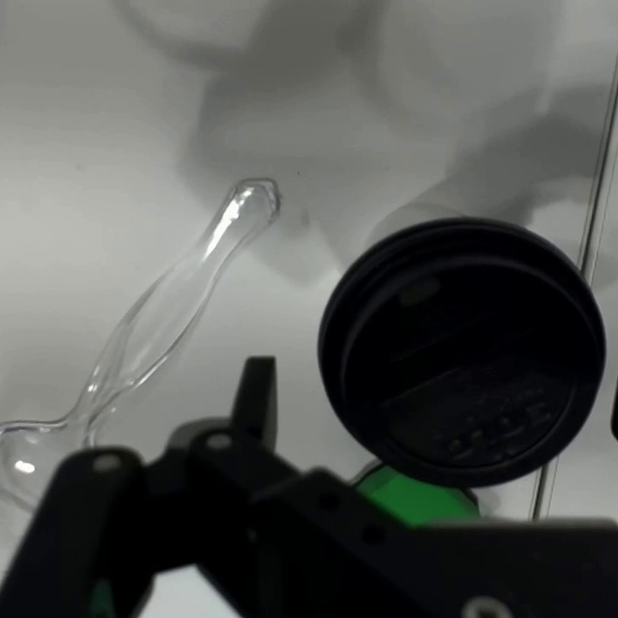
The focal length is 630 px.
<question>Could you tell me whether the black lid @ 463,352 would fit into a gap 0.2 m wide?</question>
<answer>Yes.</answer>
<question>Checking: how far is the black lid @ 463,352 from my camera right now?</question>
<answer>Estimated at 163 mm.</answer>
